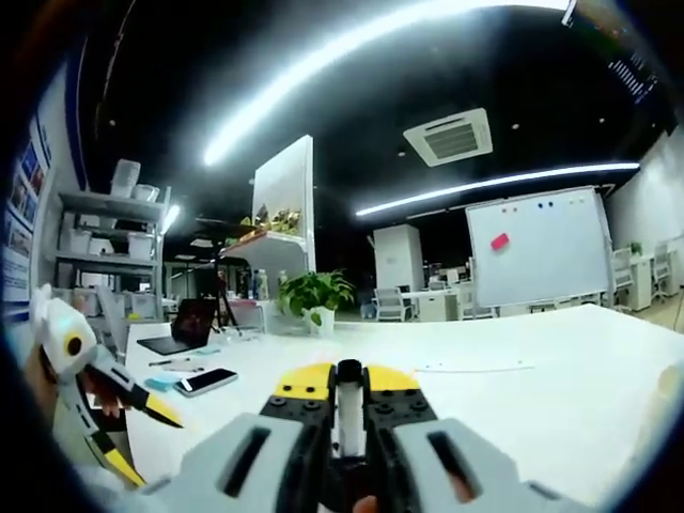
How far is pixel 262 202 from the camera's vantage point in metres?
1.753

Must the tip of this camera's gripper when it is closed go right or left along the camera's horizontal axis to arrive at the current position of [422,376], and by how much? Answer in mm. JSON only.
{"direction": "right", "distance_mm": 146}

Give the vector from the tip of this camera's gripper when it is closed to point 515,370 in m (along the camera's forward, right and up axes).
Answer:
(0.211, 0.337, -0.187)

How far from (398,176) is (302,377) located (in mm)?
3751

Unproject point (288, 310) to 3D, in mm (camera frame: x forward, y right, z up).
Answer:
(1085, -323, -272)

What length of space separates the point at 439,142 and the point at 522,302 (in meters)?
2.048

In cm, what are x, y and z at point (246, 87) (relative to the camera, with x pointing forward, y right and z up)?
(148.4, -98.8, 158.8)

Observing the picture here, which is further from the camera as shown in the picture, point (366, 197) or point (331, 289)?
point (366, 197)

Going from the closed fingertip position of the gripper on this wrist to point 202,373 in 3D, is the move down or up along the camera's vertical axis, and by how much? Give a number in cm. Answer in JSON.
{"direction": "down", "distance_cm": 25.4}

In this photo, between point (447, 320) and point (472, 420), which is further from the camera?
point (447, 320)

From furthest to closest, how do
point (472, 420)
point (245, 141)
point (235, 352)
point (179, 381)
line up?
point (245, 141), point (235, 352), point (179, 381), point (472, 420)

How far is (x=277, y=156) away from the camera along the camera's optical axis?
67.65 inches

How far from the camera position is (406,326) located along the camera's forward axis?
103.8cm

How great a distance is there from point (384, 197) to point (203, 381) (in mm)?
4236

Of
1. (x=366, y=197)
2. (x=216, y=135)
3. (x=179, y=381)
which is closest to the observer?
(x=179, y=381)

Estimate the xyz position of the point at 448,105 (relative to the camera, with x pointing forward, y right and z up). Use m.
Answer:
(1.851, 1.032, 1.625)

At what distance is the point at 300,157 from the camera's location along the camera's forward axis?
4.991ft

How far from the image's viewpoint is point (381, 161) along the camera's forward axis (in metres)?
3.058

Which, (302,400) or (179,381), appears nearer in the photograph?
(302,400)

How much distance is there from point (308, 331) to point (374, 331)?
1.070 ft

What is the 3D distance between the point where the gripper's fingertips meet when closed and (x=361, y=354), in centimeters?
59.9

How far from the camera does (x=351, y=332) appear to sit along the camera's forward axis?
3.330ft

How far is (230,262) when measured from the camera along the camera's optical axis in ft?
17.826

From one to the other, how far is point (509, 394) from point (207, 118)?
9.631 feet

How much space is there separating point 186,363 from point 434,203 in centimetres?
545.7

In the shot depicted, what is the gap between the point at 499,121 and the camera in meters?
1.924

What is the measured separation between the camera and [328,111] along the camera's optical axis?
2030 millimetres
